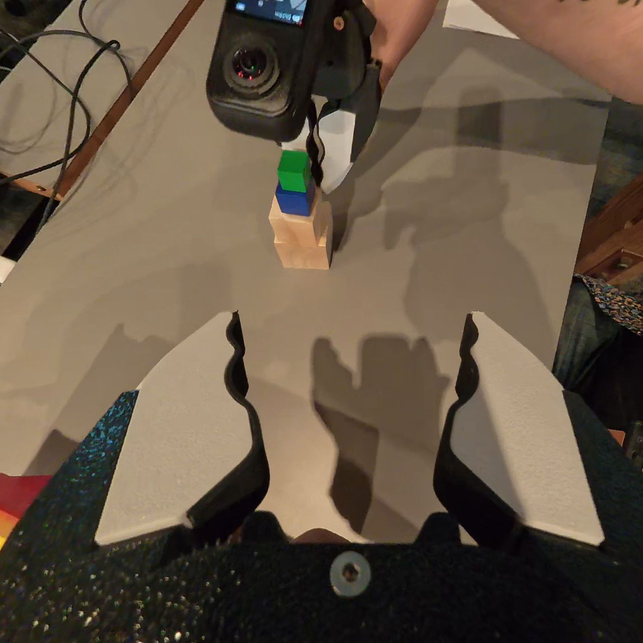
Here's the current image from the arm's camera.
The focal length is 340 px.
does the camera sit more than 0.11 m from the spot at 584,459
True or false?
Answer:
false
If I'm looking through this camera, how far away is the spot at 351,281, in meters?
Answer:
0.373 m
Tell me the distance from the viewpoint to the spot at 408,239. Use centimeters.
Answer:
38.3 cm
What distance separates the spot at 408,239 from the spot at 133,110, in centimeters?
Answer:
38.9 cm
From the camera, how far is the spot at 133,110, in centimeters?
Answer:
47.8 cm
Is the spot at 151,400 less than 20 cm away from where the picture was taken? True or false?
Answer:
true
